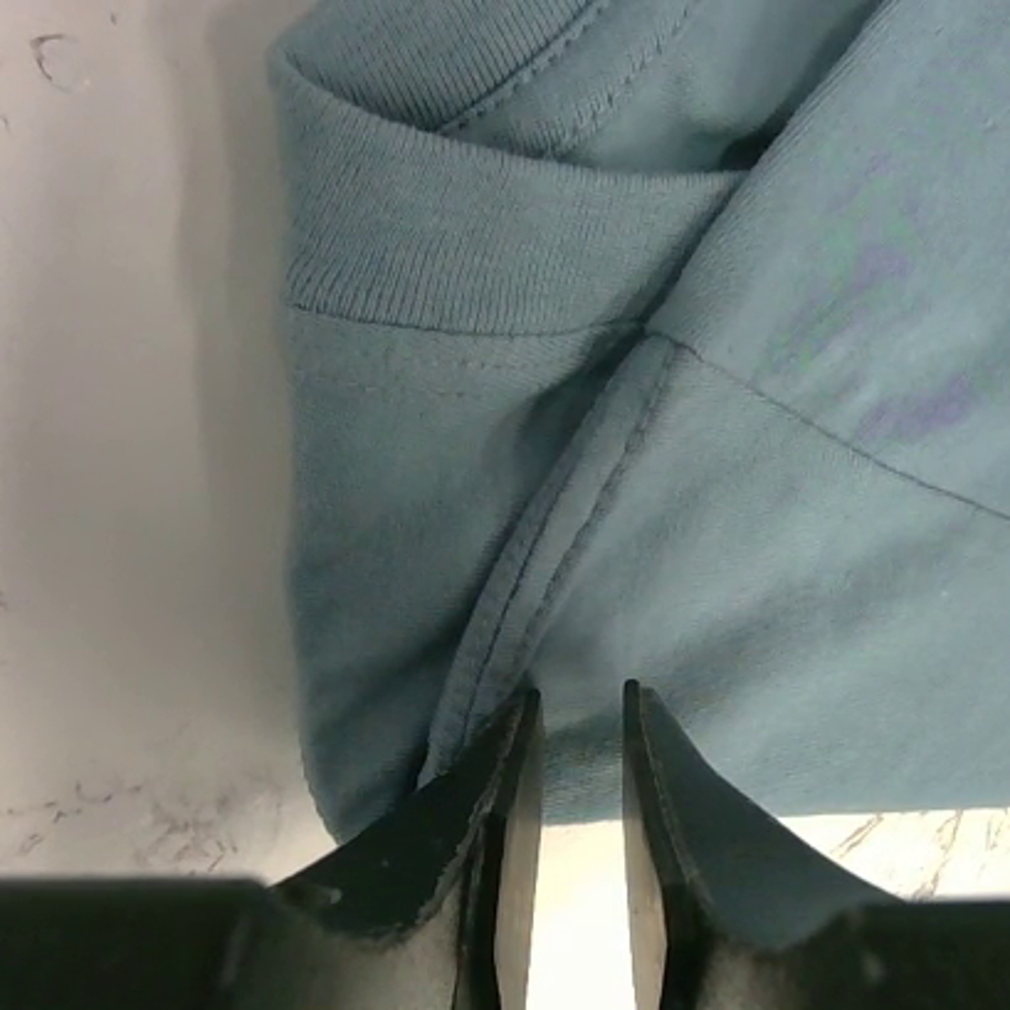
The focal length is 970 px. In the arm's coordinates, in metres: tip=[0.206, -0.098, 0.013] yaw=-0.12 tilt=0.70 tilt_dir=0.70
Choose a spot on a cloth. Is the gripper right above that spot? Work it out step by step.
Cloth: pixel (855, 374)
Spot straight below the gripper: (544, 687)
Gap right in the picture ≈ 0.058 m
Gap up in the picture ≈ 0.046 m
Picture right, in the arm's axes = (cos(yaw), sin(yaw)) = (cos(-0.12), sin(-0.12)) = (0.993, -0.120)
Picture up, in the arm's axes = (-sin(yaw), cos(yaw)) = (0.120, 0.993)
Move = gap right × picture right + gap up × picture up = 0.058 × (0.993, -0.120) + 0.046 × (0.120, 0.993) = (0.063, 0.039) m
Target = tip + move = (0.206, -0.098) + (0.063, 0.039) = (0.269, -0.059) m
Length of the move = √(0.063² + 0.039²) = 0.074 m
Lined up (within 0.02 m)? 0.074 ≥ 0.02, so no
